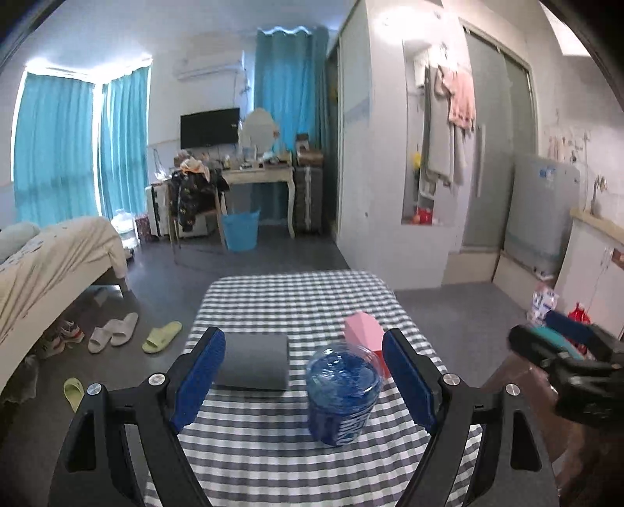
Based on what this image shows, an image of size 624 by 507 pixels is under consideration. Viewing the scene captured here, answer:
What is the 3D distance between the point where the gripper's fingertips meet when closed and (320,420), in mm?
118

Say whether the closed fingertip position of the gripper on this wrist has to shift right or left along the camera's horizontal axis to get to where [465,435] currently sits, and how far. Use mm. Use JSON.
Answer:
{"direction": "right", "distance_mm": 46}

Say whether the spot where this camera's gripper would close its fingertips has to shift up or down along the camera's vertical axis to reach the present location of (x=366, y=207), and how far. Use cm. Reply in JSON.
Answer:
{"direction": "up", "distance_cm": 36.9}

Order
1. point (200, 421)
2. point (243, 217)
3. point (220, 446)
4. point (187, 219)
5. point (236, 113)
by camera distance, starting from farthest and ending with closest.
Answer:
point (236, 113) → point (243, 217) → point (187, 219) → point (200, 421) → point (220, 446)

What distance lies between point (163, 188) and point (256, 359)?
253.9cm

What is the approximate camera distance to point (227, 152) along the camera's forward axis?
2.403m

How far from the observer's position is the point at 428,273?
141.9cm

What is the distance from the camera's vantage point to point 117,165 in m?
2.364

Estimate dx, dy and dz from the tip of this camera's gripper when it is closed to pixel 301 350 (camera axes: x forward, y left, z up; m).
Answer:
(0.216, 0.003, -0.090)

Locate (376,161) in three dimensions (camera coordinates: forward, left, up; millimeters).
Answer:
(1111, -375, 543)

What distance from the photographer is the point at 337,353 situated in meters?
0.204

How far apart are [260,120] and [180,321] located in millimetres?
2144

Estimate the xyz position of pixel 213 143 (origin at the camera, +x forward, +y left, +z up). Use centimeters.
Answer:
(230.3, 101.5, 138.6)

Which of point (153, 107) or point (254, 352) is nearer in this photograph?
point (254, 352)

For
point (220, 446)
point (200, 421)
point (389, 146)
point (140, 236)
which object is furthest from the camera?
point (140, 236)

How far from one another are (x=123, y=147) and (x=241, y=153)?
5.953 feet

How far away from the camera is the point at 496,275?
1.459m

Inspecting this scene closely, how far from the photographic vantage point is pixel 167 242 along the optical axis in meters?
2.311

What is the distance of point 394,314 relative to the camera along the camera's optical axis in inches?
16.44

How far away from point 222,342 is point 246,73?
301.5 cm

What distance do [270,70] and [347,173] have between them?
1.721m

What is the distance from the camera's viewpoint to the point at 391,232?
1282 mm

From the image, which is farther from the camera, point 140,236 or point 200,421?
point 140,236

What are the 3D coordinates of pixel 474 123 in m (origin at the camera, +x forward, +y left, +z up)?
(1.017, -1.082, 0.909)

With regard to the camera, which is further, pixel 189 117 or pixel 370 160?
pixel 189 117

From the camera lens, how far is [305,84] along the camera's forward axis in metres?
2.116

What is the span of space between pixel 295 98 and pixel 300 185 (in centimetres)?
108.9
